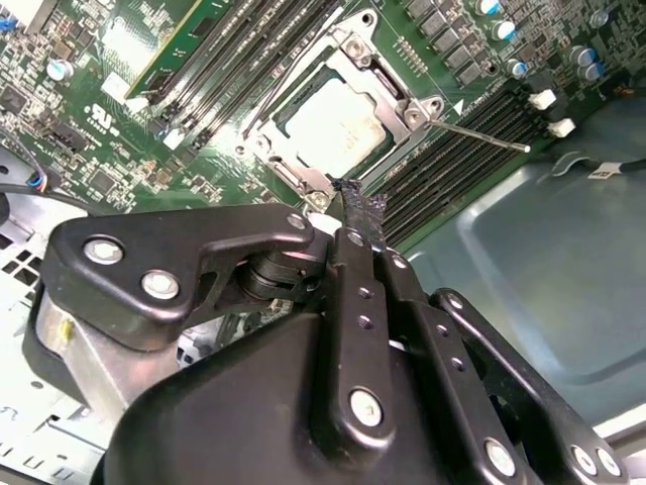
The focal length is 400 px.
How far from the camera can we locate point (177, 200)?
241 mm

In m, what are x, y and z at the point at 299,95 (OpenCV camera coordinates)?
(-0.011, -0.074, 0.205)

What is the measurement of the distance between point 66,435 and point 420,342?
23.8cm

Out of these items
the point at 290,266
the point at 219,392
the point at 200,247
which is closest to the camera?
the point at 219,392

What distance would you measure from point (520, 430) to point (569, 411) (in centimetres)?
1.3

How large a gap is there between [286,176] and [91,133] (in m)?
0.110

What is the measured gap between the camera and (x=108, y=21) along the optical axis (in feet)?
0.629

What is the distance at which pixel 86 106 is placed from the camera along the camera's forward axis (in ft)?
0.697

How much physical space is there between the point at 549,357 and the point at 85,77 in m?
0.251

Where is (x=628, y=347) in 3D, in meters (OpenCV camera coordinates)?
(0.104, 0.036, 0.135)

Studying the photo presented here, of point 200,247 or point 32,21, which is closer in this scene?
point 200,247

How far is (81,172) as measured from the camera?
23.2 centimetres

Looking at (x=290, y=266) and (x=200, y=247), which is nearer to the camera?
(x=200, y=247)

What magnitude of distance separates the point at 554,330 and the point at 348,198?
97 millimetres

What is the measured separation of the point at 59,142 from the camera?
8.76 inches

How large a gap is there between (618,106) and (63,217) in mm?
333

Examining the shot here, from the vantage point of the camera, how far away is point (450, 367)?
0.266 feet

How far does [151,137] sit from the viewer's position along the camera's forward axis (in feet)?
0.729

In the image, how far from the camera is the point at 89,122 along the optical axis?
21.7 cm

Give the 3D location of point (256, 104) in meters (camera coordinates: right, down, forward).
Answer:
(-0.034, -0.071, 0.210)

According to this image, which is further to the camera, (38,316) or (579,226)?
(579,226)

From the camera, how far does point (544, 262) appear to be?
183mm

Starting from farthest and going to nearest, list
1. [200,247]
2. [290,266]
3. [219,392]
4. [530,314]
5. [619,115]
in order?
[619,115] → [530,314] → [290,266] → [200,247] → [219,392]
